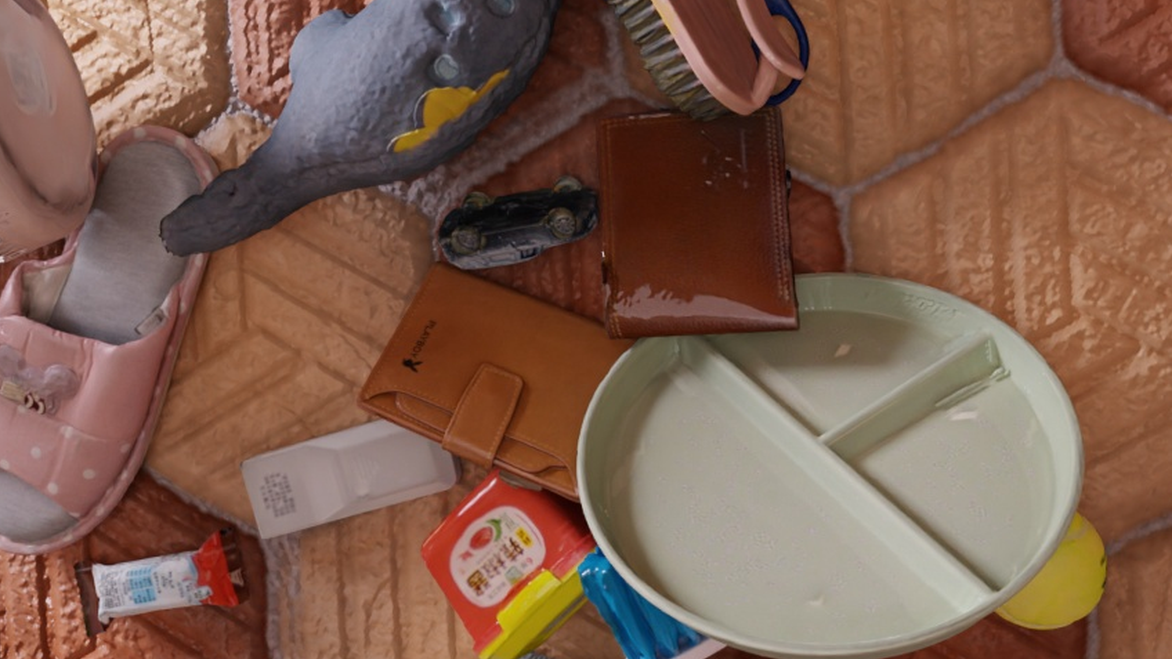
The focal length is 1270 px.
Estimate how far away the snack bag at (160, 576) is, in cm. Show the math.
Opposite edges: (80, 599), (242, 564)
Actual size: about 9.8 cm
Size in pixels = sqrt((242 - 80)^2 + (599 - 564)^2) = 166 px
Distance from the camera = focal length * actual size / size in pixels = 1270 * 9.8 / 166 = 75.0 cm
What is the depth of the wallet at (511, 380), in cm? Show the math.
Opposite edges: (360, 390), (576, 473)
Actual size: about 12.4 cm
Size in pixels = sqrt((576 - 360)^2 + (473 - 390)^2) = 231 px
Distance from the camera = focal length * actual size / size in pixels = 1270 * 12.4 / 231 = 68.2 cm
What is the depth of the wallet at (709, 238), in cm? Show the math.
Opposite edges: (698, 119), (698, 335)
Actual size: about 11.3 cm
Size in pixels = 335 - 119 = 216 px
Distance from the camera = focal length * actual size / size in pixels = 1270 * 11.3 / 216 = 66.4 cm
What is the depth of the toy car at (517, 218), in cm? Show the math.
Opposite edges: (437, 238), (599, 211)
Actual size: about 9.0 cm
Size in pixels = sqrt((599 - 437)^2 + (238 - 211)^2) = 164 px
Distance from the camera = focal length * actual size / size in pixels = 1270 * 9.0 / 164 = 69.7 cm
